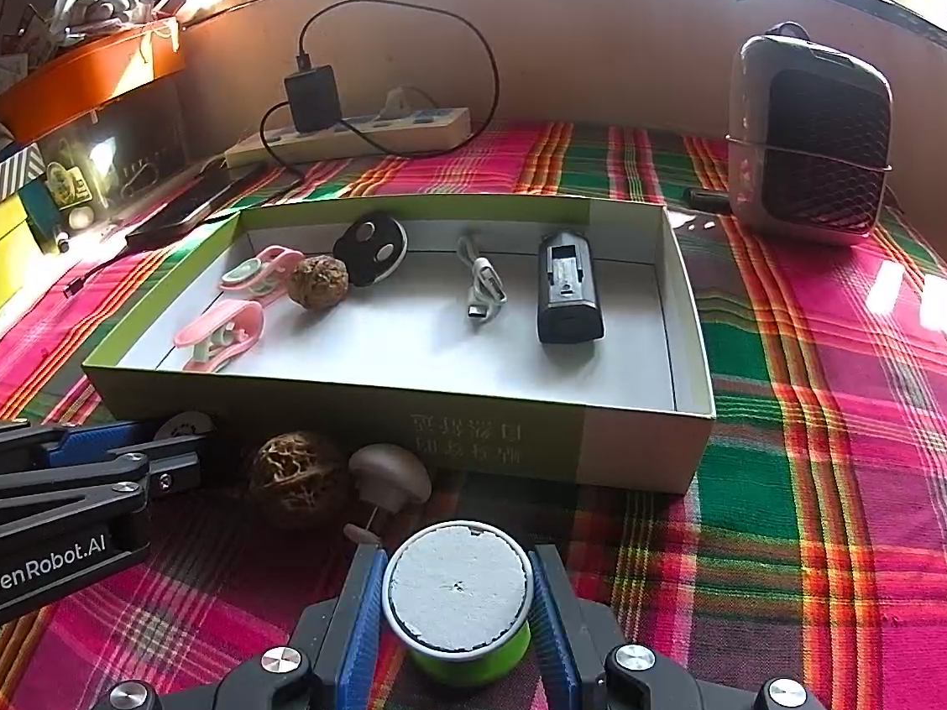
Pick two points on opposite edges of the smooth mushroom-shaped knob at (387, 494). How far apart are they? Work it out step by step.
True span ≈ 2.1 cm
Endpoints: (358, 493), (429, 497)
Span in pixels = √((429 − 358)² + (497 − 493)²) = 71 px
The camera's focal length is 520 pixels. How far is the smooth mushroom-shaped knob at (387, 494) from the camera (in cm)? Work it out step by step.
Distance = focal length × true span ÷ span in pixels = 520 × 2.1 ÷ 71 = 15.4 cm
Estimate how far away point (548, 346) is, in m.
0.20
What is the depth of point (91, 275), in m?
0.34
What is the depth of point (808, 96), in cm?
19.0
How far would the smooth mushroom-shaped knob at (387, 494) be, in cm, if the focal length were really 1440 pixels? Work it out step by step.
Distance = focal length × true span ÷ span in pixels = 1440 × 2.1 ÷ 71 = 42.6 cm
